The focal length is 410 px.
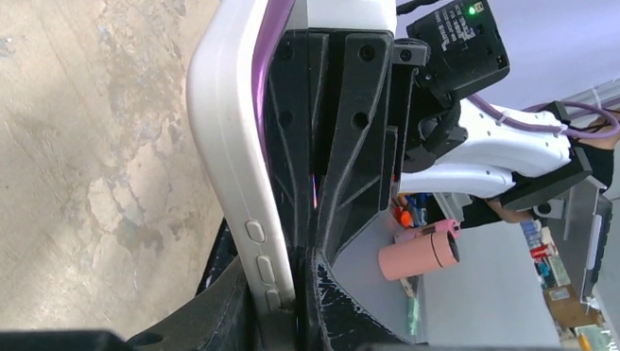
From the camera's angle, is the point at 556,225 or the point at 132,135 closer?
the point at 132,135

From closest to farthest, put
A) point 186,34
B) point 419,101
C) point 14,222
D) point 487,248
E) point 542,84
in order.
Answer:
1. point 14,222
2. point 419,101
3. point 186,34
4. point 542,84
5. point 487,248

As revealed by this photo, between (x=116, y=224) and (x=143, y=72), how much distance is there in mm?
169

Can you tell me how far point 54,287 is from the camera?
26.7 cm

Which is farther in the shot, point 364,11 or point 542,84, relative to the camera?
point 542,84

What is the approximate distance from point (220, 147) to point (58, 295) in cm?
26.0

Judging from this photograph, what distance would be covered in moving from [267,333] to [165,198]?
0.977 ft

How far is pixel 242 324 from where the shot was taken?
89 mm

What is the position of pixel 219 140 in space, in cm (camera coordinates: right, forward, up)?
(-1.7, 7.4, 0.6)

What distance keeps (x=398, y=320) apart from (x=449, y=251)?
0.16 m

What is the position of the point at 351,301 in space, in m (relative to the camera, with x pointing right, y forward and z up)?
(0.009, 0.093, -0.029)

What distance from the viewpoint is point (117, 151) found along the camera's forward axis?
35.0 centimetres

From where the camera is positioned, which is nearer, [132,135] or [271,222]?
[271,222]

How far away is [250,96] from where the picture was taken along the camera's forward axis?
0.07 m

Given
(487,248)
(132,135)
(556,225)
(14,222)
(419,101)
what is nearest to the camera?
(14,222)

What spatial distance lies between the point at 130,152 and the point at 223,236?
0.418 feet

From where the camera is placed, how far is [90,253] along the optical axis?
0.976ft

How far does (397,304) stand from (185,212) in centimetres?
50.8

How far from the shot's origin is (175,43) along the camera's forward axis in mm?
473

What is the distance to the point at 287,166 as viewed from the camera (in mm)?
191

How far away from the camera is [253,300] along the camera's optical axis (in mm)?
103

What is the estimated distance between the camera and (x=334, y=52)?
20.8 centimetres

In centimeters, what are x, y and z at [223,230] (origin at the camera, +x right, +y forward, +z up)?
(-9.3, 43.2, -5.9)
